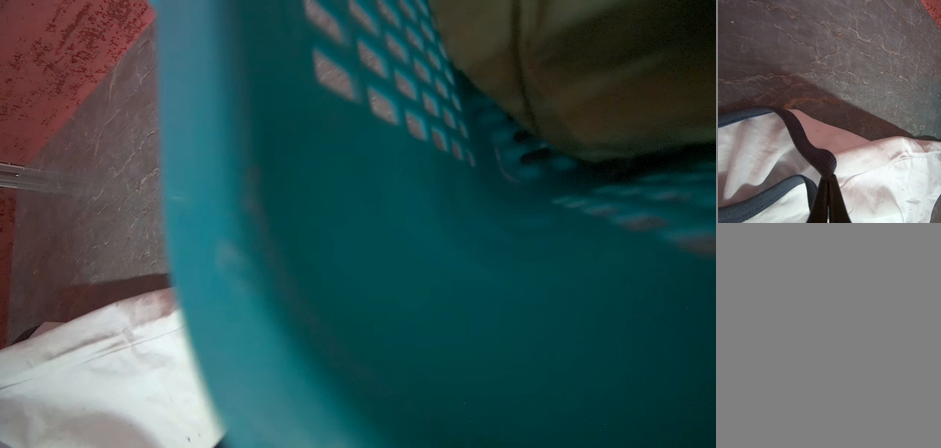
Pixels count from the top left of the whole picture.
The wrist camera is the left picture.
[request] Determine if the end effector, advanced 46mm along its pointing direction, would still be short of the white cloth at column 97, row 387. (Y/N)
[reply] Y
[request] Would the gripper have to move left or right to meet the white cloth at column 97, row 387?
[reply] left
